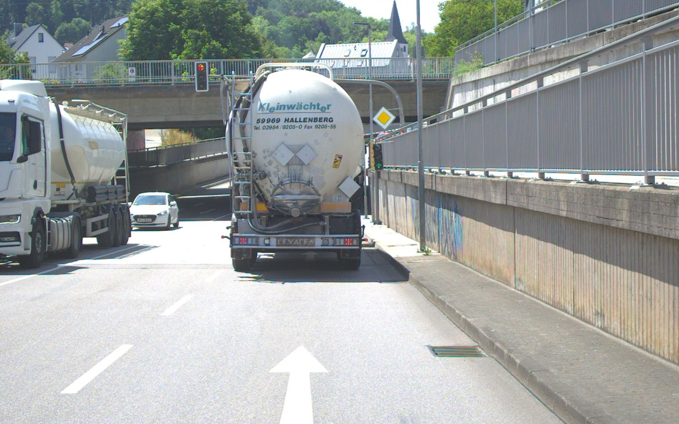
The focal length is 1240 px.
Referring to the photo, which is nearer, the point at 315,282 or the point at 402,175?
the point at 315,282

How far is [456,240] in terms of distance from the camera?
25.8m

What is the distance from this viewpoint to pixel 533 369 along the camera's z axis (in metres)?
9.87

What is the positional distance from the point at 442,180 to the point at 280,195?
253 inches

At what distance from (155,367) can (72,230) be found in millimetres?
16958

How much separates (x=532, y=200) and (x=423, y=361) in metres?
4.90

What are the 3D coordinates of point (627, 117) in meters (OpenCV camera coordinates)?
(2.64, -0.86, 11.35)

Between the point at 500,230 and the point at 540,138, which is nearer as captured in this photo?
the point at 540,138

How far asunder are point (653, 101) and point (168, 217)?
129 feet

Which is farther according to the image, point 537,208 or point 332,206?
point 332,206

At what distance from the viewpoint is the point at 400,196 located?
45296 mm

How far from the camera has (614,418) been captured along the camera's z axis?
7.60 metres

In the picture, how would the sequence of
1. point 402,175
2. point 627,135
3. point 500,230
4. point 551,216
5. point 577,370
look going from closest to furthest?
1. point 577,370
2. point 627,135
3. point 551,216
4. point 500,230
5. point 402,175

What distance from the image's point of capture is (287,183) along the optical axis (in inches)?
853

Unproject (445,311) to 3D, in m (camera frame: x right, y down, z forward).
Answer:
(1.37, 1.28, 15.96)

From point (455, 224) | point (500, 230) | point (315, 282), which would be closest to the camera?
point (500, 230)

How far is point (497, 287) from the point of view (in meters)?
17.6

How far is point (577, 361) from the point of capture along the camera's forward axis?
10.1 metres

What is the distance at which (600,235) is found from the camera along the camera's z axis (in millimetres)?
12115

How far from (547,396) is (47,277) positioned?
48.3ft

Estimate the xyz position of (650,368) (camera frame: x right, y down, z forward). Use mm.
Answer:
(2407, 1207, 9587)

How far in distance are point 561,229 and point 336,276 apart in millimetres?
8820

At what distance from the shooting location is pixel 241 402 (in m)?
9.09
